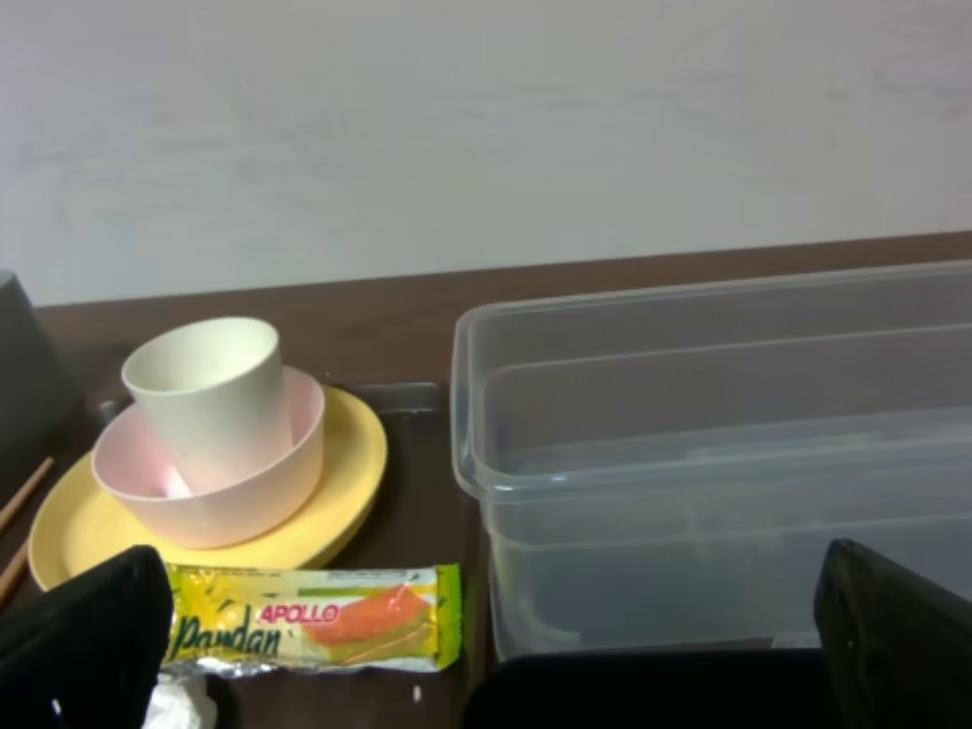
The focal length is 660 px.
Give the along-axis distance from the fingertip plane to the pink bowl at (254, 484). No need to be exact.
0.18 m
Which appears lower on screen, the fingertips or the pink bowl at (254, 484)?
The fingertips
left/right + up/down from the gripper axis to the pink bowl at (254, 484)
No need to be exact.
Left by 0.11 m, down by 0.11 m
